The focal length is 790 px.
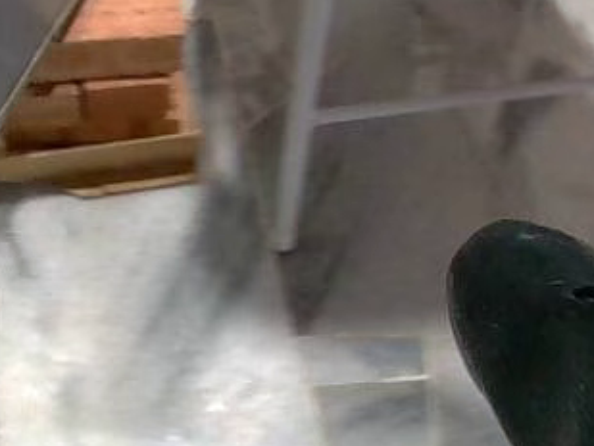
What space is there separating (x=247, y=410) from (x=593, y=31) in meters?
0.65

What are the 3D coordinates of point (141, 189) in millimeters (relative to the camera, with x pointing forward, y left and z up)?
(874, 177, 38)

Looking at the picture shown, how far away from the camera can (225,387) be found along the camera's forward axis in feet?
2.60

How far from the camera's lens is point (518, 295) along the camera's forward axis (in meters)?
0.09

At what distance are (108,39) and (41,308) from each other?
29.1 cm

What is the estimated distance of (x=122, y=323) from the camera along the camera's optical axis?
0.81m

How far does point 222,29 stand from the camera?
38.07 inches

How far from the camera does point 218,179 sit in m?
0.89

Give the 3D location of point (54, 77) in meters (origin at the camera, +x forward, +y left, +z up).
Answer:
(0.760, 0.243, 0.147)

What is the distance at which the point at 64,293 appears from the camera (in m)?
0.81

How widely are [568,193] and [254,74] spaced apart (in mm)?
385

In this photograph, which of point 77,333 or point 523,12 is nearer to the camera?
point 77,333

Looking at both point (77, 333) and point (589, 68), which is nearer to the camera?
point (77, 333)

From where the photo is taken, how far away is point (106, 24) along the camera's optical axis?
758 millimetres

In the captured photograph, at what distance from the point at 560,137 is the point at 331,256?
314mm

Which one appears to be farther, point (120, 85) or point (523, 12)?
point (523, 12)

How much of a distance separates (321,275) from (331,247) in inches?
1.42

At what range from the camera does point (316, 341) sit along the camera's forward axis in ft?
2.71

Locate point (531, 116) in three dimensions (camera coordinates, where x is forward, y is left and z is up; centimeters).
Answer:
(96.7, -27.3, 12.6)

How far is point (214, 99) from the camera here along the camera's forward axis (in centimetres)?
92.3

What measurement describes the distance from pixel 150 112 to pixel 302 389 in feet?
1.08
